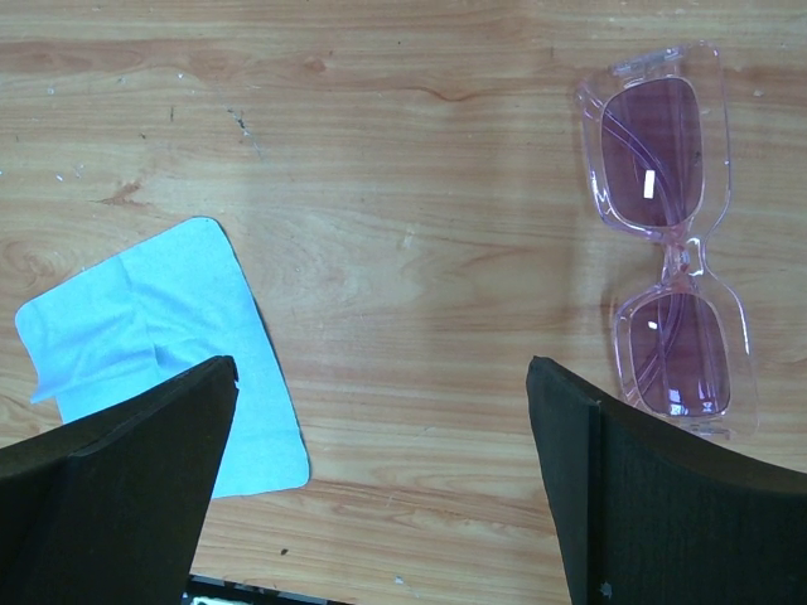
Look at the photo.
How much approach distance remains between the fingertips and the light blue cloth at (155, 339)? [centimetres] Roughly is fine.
8 cm

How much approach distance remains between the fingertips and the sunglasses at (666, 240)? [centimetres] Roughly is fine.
8 cm

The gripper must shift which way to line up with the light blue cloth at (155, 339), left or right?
left

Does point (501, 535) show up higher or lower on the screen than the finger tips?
lower

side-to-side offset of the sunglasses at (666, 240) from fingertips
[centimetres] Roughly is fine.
right by 11 cm

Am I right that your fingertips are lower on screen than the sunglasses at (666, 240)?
yes

